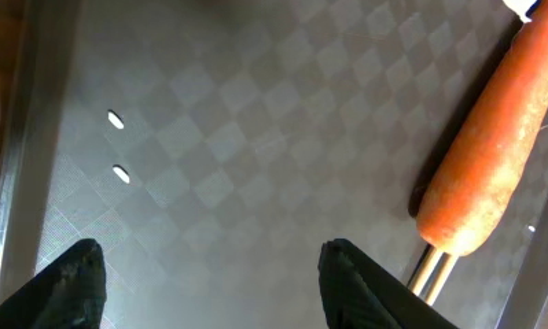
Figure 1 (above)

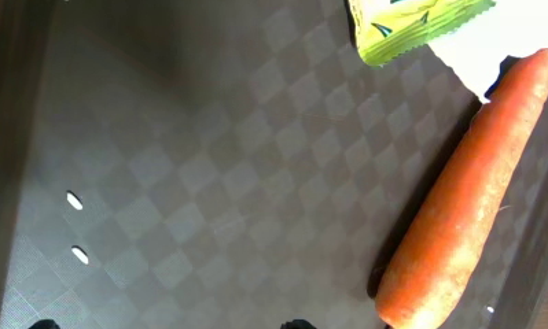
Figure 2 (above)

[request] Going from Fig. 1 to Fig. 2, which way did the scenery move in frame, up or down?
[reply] Down
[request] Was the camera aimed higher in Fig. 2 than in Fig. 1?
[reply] Yes
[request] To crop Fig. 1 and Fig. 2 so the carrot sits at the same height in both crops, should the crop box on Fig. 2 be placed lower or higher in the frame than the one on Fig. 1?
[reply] Lower
